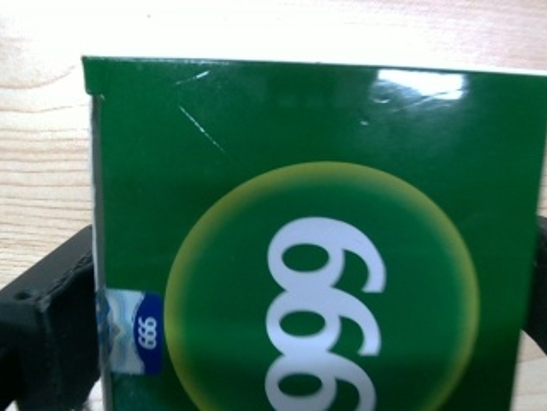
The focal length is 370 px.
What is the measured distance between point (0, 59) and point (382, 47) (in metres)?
0.131

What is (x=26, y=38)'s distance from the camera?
0.129 m

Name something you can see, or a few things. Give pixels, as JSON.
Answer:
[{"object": "green box", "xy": [317, 213]}]

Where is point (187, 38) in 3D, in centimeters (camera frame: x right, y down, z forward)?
(-3.0, -5.7, 12.9)

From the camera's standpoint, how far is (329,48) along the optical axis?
12.9 centimetres

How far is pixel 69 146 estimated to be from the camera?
13.5cm

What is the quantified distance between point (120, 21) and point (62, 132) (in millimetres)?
44

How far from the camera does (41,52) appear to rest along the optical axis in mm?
130

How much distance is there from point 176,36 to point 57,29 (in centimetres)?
4.0

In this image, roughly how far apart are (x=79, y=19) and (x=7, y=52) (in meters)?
0.027

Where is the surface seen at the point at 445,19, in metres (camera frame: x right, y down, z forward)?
(0.060, -0.065, 0.127)

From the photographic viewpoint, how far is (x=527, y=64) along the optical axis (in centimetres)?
12.9

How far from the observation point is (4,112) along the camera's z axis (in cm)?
13.3

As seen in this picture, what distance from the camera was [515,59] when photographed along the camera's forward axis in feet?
0.421

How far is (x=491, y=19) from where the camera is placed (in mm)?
127
